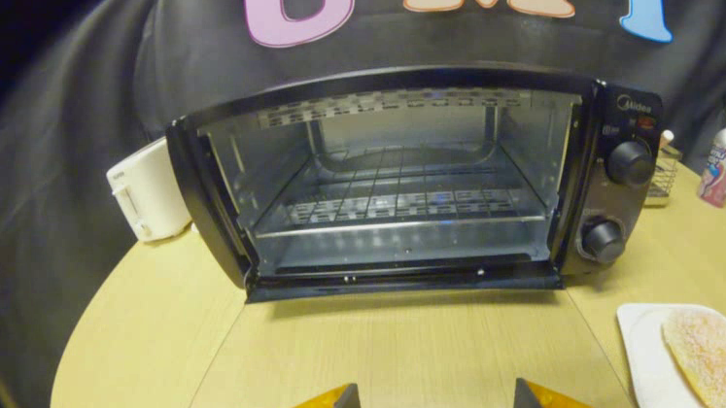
- The spot at (660, 178) is less than 7 inches from camera, true?
- no
- Let me know the depth of the spot at (355, 40). No need to be exact.
- around 23 inches
- please estimate depth for the spot at (548, 107)
No need to be exact.
- around 6 inches
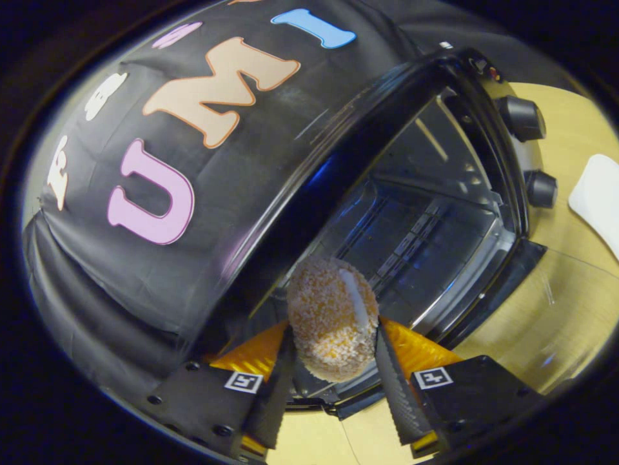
- The spot at (487, 310) is less than 2 inches from camera, true?
- no
- Let me know the depth of the spot at (512, 236). No need to be exact.
- around 4 inches
- please estimate depth for the spot at (346, 372)
No need to be exact.
- around 4 inches
